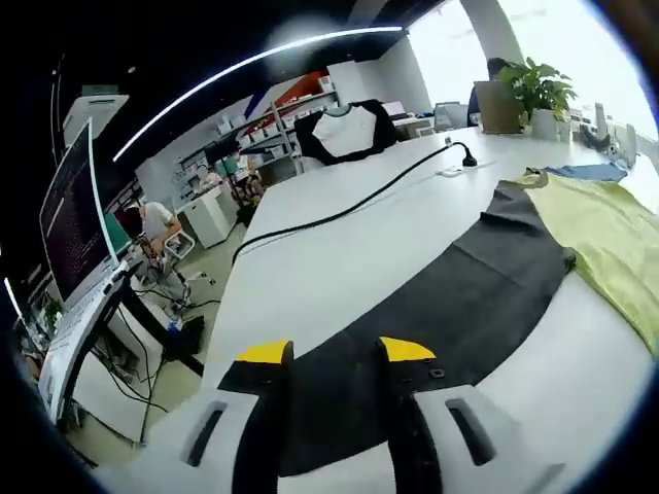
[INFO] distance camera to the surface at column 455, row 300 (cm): 15.7
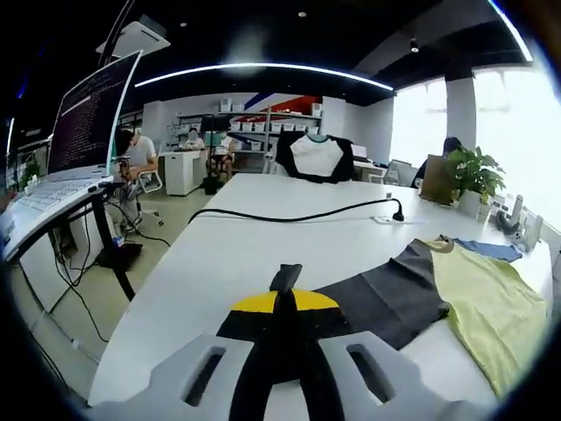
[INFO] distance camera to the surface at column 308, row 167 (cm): 102.6
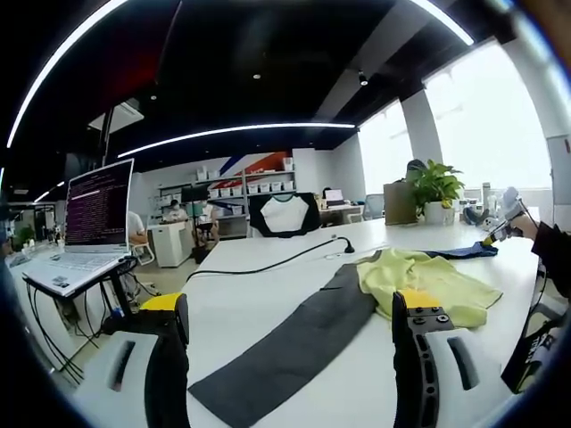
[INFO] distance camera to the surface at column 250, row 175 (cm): 519.2
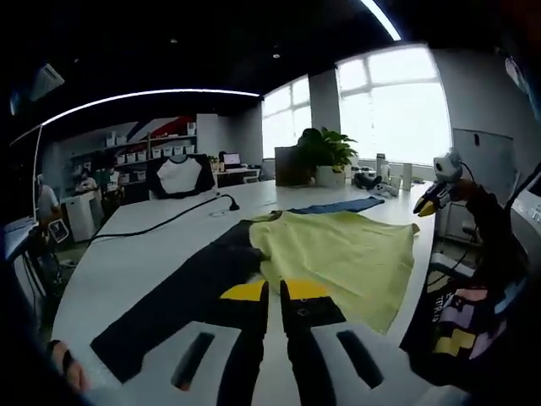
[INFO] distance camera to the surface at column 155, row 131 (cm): 404.2
